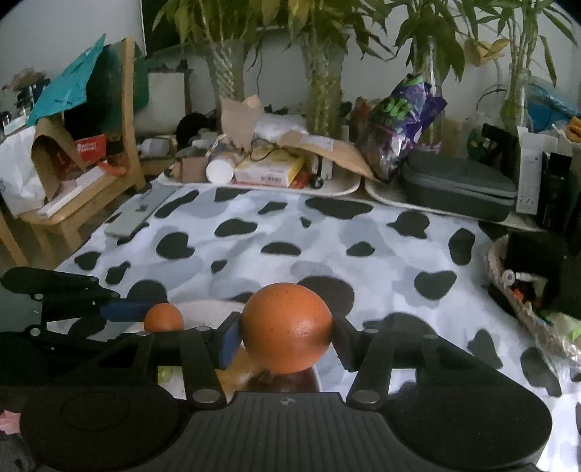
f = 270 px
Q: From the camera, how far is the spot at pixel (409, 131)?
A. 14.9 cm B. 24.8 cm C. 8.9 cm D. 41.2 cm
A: D
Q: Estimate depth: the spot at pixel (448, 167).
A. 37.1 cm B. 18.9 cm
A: A
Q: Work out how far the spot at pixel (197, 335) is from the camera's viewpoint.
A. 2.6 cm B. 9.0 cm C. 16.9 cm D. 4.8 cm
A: B
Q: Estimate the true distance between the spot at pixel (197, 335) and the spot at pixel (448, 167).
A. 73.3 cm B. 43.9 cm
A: B
